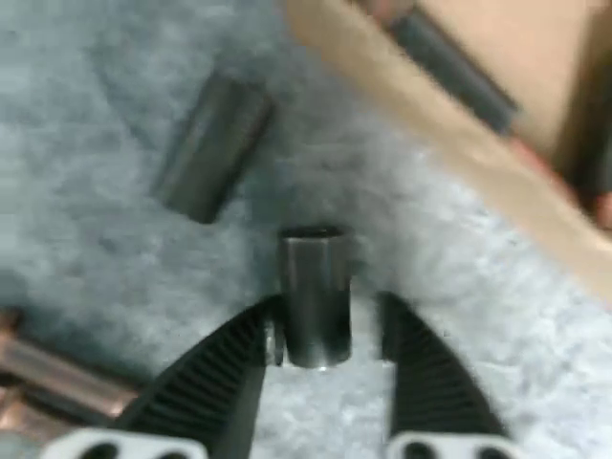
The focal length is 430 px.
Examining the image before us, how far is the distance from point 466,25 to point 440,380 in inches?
3.15

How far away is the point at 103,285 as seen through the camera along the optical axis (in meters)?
0.114

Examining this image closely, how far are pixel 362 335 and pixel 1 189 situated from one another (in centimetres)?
10.0

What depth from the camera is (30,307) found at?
4.53 inches

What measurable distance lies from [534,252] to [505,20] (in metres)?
0.057

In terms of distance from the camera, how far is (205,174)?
0.324 feet

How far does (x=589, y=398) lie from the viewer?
0.119 metres

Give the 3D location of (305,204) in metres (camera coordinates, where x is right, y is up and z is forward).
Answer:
(-0.003, 0.007, 0.109)

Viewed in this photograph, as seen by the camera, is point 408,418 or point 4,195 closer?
point 408,418

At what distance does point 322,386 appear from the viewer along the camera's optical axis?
119 millimetres

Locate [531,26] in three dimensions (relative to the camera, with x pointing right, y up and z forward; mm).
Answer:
(49, 47, 99)

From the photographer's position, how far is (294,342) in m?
0.107

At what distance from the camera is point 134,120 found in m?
0.106

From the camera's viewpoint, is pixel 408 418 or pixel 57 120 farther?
pixel 57 120

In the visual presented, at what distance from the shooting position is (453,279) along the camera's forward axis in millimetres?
113

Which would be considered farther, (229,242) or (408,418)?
(229,242)

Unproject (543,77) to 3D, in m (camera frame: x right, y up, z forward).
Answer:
(0.053, 0.036, 0.101)

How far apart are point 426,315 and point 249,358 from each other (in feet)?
0.158

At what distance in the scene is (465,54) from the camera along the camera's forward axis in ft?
0.322

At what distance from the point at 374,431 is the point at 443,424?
4.4 centimetres

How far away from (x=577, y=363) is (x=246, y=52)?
118 millimetres
